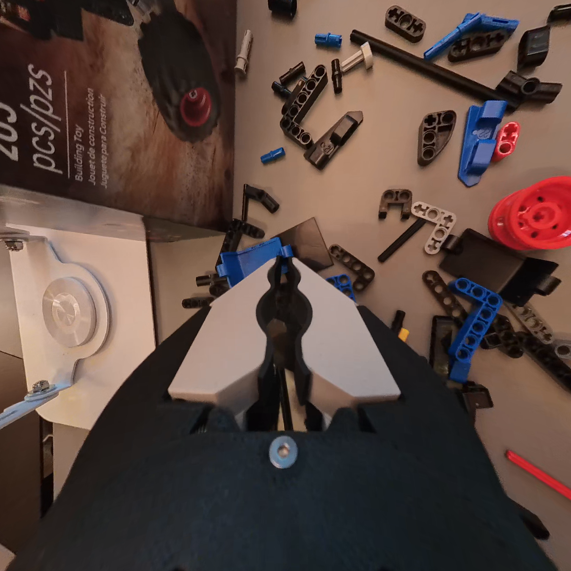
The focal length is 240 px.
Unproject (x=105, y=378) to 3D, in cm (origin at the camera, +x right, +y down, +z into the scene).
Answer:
(-16.1, 8.3, 21.4)

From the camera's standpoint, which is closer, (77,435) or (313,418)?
(313,418)

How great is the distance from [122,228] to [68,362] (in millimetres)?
179

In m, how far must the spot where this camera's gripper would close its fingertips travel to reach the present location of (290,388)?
0.089

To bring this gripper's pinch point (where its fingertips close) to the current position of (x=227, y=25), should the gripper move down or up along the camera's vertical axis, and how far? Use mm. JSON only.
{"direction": "up", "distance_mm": 141}

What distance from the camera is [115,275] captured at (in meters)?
0.200

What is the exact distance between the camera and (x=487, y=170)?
125mm

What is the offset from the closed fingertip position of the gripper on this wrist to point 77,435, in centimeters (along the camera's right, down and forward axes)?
(-20.6, 16.4, 8.6)

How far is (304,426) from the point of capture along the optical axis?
0.167 metres

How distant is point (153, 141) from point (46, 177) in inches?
1.78

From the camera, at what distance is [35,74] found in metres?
0.064

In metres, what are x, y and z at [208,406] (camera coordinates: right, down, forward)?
(-0.020, 0.031, 0.062)

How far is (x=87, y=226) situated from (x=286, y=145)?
12.0 cm

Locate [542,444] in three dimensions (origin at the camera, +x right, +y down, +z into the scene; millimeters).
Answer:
(138, 85, 129)

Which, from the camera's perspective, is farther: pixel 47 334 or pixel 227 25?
pixel 47 334

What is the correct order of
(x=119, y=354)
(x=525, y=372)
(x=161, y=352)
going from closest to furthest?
1. (x=161, y=352)
2. (x=525, y=372)
3. (x=119, y=354)

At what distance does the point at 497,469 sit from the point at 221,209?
22.3 centimetres

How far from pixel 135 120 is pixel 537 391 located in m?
0.229

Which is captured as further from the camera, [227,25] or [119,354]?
[119,354]

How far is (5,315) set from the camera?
0.253 m

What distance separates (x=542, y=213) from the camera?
112 millimetres

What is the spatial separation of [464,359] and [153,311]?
21.4cm

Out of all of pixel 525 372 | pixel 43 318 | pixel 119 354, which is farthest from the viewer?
pixel 43 318

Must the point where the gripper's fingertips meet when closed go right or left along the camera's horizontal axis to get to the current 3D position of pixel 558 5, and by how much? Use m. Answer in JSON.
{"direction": "right", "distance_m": 0.126}

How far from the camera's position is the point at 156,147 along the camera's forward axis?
0.337ft

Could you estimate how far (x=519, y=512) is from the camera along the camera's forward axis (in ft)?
0.427

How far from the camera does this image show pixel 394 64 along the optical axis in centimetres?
13.2
